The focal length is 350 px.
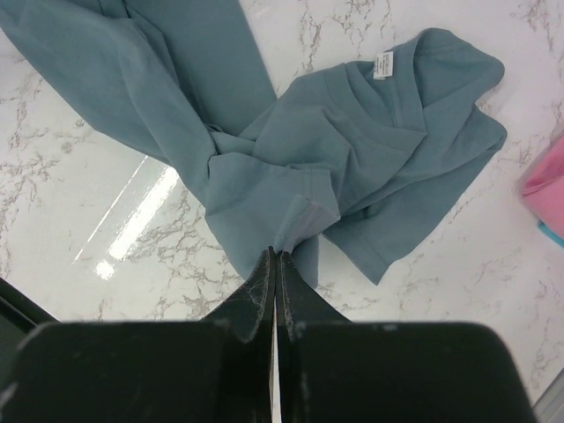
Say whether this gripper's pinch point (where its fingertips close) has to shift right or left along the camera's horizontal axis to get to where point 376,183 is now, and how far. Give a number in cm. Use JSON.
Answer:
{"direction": "right", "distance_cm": 10.0}

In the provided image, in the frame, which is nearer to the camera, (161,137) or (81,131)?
(161,137)

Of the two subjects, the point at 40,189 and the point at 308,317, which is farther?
the point at 40,189

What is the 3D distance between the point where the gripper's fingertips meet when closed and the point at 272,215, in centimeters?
17.1

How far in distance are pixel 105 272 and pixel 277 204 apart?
22.0 centimetres

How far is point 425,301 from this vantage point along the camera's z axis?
0.380 meters

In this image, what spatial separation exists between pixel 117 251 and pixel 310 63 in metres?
0.302

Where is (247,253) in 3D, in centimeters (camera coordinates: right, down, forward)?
(-3.0, 3.7, 31.3)

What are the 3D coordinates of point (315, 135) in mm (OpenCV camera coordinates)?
(35, -78, 348)

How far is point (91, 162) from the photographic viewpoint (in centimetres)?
38.8

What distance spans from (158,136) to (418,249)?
0.988 feet

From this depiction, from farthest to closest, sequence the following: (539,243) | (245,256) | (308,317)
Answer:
(539,243) → (245,256) → (308,317)

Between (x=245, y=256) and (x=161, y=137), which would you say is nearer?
(x=245, y=256)

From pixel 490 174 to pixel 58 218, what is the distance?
0.487 m

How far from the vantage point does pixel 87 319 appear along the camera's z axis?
1.287 ft

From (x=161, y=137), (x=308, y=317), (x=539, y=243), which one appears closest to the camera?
(x=308, y=317)

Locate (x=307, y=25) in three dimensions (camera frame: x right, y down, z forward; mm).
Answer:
(29, -205, 377)

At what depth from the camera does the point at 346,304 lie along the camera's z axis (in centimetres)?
38.3

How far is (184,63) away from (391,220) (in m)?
0.281

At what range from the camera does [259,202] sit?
12.90 inches

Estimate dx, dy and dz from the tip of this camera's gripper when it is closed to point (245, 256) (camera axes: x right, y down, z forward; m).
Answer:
(-0.030, 0.019, 0.165)

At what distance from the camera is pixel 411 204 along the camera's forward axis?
14.38 inches

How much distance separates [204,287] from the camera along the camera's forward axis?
38.7cm

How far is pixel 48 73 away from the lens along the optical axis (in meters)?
0.368

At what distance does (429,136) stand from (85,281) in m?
0.408

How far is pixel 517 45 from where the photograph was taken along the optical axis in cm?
37.1

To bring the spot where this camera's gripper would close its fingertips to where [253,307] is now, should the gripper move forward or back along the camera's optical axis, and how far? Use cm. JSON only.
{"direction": "back", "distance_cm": 6.2}
